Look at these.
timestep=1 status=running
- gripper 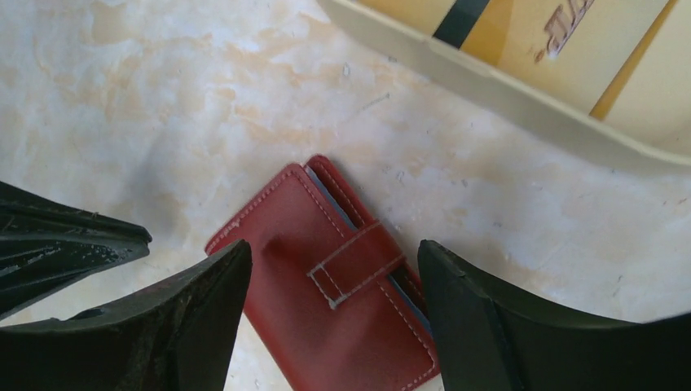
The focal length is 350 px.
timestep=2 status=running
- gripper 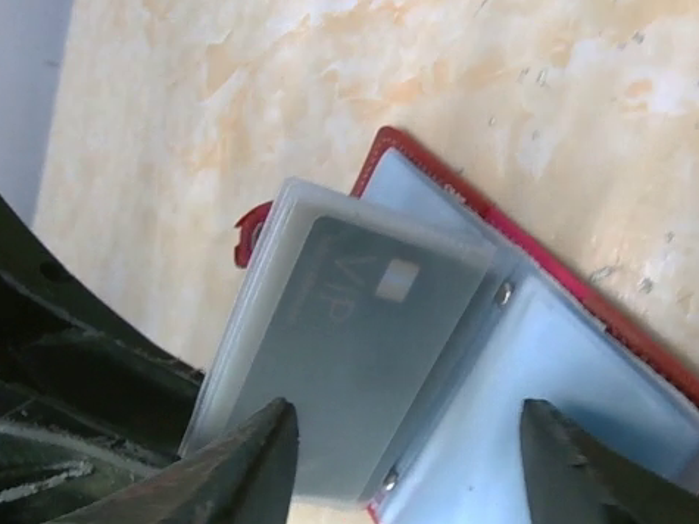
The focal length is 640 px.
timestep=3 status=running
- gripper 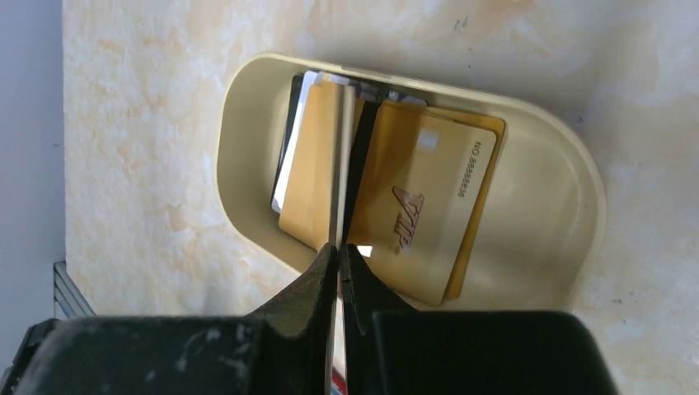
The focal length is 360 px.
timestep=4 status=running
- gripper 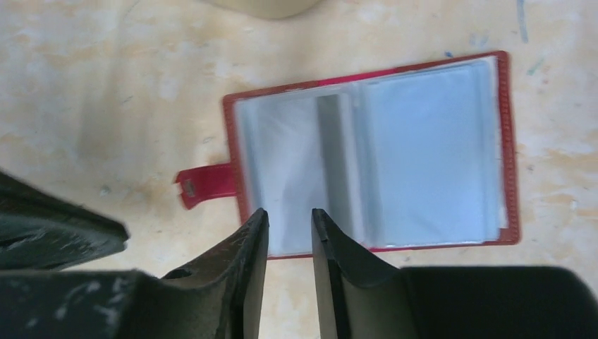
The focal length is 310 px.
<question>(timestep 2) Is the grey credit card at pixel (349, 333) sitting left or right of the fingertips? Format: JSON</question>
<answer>{"value": "left"}</answer>
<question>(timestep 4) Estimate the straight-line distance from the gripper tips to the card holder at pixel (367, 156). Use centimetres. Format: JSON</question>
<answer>{"value_cm": 5.8}</answer>
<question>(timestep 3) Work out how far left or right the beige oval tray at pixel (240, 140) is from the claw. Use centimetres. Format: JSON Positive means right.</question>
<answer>{"right_cm": -6.2}</answer>
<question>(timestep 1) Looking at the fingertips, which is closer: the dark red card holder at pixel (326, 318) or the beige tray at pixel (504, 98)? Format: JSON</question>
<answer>{"value": "dark red card holder"}</answer>
